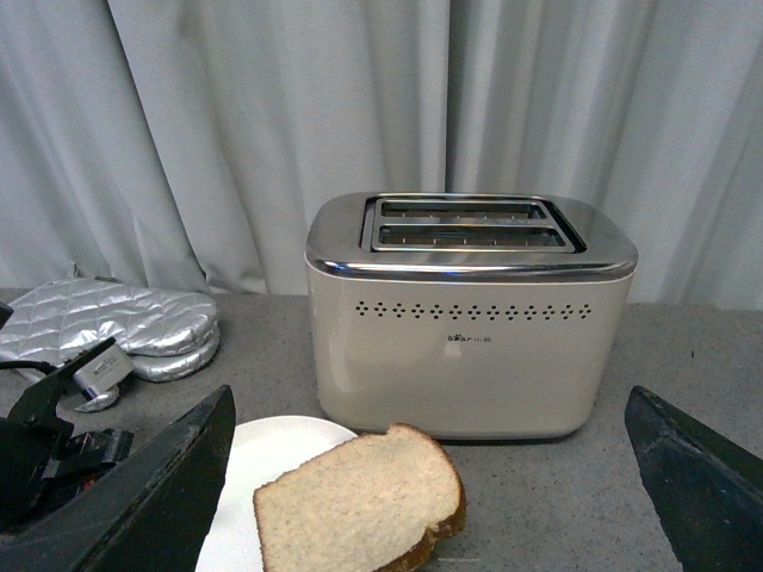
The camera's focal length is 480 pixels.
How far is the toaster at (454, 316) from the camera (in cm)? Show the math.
Physical size ≈ 23.7 cm
Edge pixels: (312, 315), (621, 318)
Apparent size = √((621 - 312)² + (318 - 315)²) = 309 px
Depth = focal length × physical size / apparent size = 480 × 23.7 / 309 = 36.8 cm
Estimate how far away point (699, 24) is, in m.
0.477
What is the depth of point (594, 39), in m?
0.476
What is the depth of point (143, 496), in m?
0.068
